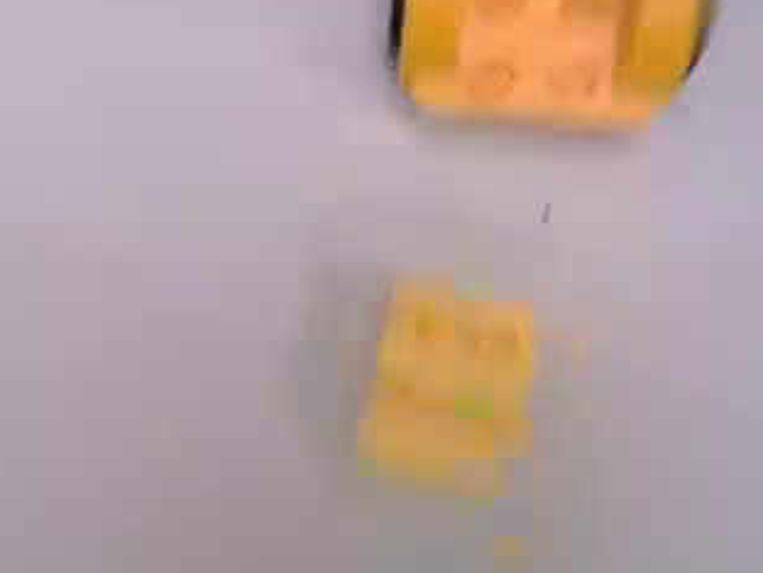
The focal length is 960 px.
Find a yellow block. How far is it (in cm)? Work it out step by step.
Pixel: (446, 388)
Edge pixels: (432, 483), (472, 296)
Apparent span = sqrt((472 - 432)^2 + (483 - 296)^2) = 191 px
Actual span: about 4.4 cm
Depth = focal length * actual span / apparent span = 960 * 4.4 / 191 = 22.1 cm
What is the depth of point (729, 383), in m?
0.21
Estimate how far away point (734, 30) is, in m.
0.20
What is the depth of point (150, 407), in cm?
22.9
